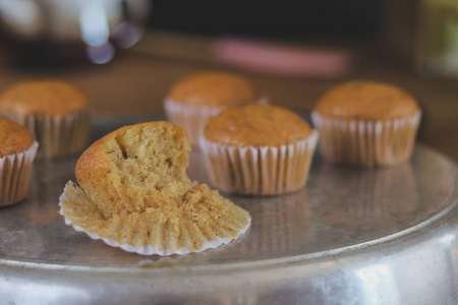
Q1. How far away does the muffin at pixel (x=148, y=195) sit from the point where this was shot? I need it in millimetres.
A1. Maybe 474 millimetres.

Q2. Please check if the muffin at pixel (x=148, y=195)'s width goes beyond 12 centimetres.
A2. no

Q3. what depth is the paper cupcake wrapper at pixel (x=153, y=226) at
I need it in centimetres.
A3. I'd estimate 45.2 centimetres.

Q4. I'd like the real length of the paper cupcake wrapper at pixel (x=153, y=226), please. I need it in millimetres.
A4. Best guess, 86 millimetres.

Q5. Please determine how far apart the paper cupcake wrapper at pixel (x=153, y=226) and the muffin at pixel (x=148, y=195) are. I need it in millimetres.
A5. approx 26 millimetres

